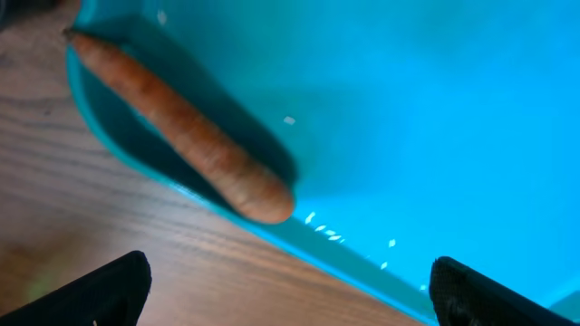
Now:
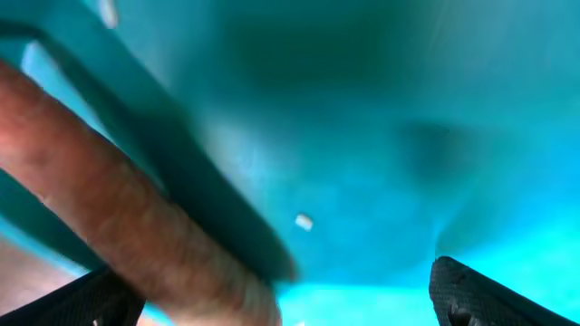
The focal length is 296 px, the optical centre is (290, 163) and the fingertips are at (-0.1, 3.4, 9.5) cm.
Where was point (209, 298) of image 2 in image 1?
[242, 166]
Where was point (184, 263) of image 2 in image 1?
[224, 144]
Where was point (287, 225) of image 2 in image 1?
[279, 125]
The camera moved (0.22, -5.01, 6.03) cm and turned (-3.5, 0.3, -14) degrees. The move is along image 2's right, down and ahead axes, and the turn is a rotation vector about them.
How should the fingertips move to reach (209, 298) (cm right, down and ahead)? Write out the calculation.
Match in image 1: (242, 166)
Lens distortion: small
Without the rotation = (242, 166) rotated by (3.5, -0.3, 14) degrees = (243, 136)
Disparity in y = 136 − 298 = -162 px
Pixels from centre = 136 − 163 = -27 px
Depth = (focal length × move down − pixels from centre × move ahead) ÷ disparity = (296 × (-5.01) − (-27) × 6.03) ÷ (-162) = (-1482.96 − (-162.81)) ÷ (-162) = -1320.15 ÷ (-162) = 8.1 cm
Right of the camera = (x − centre x) × depth ÷ focal length = (209 − 290) × 8.1 ÷ 296 = -2.2 cm
Down from the camera = (y − centre y) × depth ÷ focal length = (298 − 163) × 8.1 ÷ 296 = 3.7 cm
Offset = (right, down, depth) − fingertips = (-2.2, 3.7, 8.1) − (-0.1, 3.4, 9.5) = (-2.1, 0.3, -1.4) cm
Between the fingers? maybe
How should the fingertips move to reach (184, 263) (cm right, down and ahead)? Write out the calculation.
Match in image 1: (224, 144)
Lens distortion: small
Without the rotation = (224, 144) rotated by (3.5, -0.3, 14) degrees = (231, 110)
Disparity in y = 110 − 263 = -153 px
Pixels from centre = 110 − 163 = -53 px
Depth = (focal length × move down − pixels from centre × move ahead) ÷ disparity = (296 × (-5.01) − (-53) × 6.03) ÷ (-153) = (-1482.96 − (-319.59)) ÷ (-153) = -1163.37 ÷ (-153) = 7.6 cm
Right of the camera = (x − centre x) × depth ÷ focal length = (184 − 290) × 7.6 ÷ 296 = -2.7 cm
Down from the camera = (y − centre y) × depth ÷ focal length = (263 − 163) × 7.6 ÷ 296 = 2.6 cm
Offset = (right, down, depth) − fingertips = (-2.7, 2.6, 7.6) − (-0.1, 3.4, 9.5) = (-2.6, -0.8, -1.9) cm
Between the fingers? maybe
